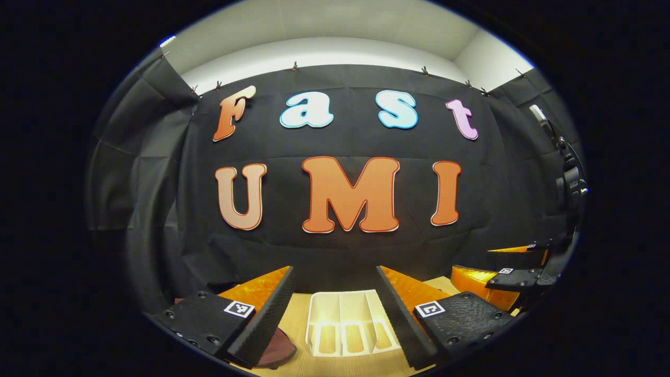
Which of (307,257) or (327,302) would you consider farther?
(307,257)

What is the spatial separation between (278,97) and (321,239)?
30.50 inches

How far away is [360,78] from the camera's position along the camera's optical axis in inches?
27.12

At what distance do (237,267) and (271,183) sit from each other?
498mm

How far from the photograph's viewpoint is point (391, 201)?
640 mm

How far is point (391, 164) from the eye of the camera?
0.646 m

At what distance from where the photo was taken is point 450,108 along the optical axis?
0.670 meters

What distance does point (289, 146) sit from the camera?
662mm

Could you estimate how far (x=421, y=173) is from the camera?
0.647 metres

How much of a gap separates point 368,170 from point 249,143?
0.540 metres

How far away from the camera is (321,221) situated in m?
0.632

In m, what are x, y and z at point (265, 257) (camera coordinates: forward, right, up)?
(0.640, -0.306, -0.344)

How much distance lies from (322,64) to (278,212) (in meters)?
0.930

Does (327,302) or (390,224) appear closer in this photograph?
(327,302)

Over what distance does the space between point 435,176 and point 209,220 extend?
107.0cm

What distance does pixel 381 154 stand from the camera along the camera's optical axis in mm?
658

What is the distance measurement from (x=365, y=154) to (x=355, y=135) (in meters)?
0.100

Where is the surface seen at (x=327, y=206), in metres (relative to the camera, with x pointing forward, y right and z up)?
(0.639, -0.028, -0.080)

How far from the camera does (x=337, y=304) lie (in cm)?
46.1

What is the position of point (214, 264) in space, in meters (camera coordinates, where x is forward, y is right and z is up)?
(0.608, -0.607, -0.436)

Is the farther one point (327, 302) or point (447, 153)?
point (447, 153)
